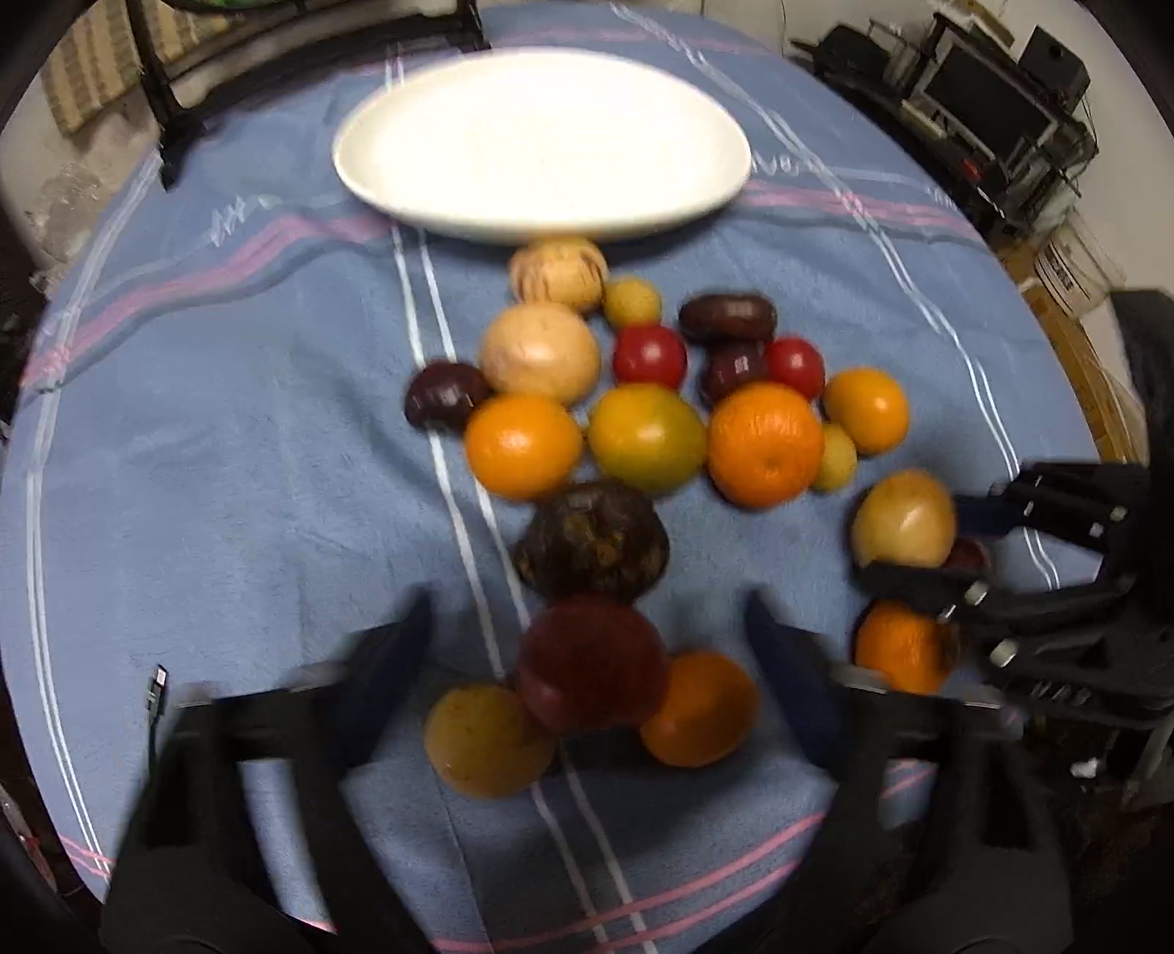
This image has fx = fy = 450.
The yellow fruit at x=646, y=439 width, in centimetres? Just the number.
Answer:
4.1
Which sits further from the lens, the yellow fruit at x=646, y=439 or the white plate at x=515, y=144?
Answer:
white plate
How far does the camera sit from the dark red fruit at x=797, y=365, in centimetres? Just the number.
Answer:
16.8
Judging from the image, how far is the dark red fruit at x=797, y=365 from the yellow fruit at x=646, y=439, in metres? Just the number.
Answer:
0.080
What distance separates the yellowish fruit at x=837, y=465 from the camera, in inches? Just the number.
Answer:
6.2
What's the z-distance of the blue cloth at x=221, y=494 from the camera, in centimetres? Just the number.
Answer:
14.3
